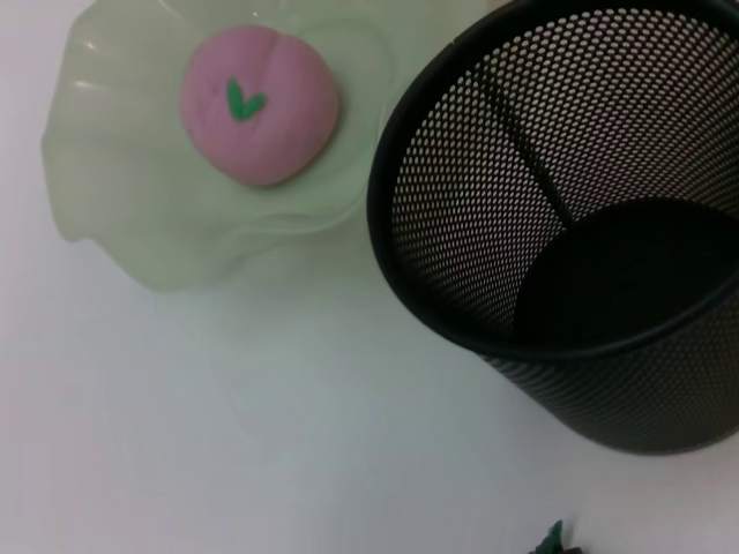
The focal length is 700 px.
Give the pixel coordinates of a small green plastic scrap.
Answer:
(554, 538)

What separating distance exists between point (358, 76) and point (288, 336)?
0.402 feet

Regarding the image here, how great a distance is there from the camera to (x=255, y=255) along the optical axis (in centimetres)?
30.5

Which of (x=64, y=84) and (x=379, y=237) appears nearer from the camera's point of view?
(x=379, y=237)

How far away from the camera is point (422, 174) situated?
17.0 cm

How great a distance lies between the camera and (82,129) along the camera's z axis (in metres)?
0.32

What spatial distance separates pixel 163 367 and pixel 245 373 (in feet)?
0.15

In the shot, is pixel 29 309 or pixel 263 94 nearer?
pixel 263 94

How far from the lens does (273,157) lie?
0.29m

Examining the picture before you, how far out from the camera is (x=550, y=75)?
6.76 inches

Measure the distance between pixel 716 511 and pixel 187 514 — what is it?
18.5 cm

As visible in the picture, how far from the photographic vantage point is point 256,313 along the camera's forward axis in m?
0.29

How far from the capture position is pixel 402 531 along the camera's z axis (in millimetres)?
226

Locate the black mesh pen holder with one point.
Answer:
(577, 231)

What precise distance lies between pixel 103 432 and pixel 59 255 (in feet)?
0.38

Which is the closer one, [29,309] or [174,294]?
[174,294]

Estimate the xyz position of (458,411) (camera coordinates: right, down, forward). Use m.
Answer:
(0.027, 0.044, 0.232)

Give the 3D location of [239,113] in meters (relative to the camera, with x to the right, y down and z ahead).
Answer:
(-0.056, -0.067, 0.285)

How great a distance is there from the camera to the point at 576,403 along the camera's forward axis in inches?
6.06
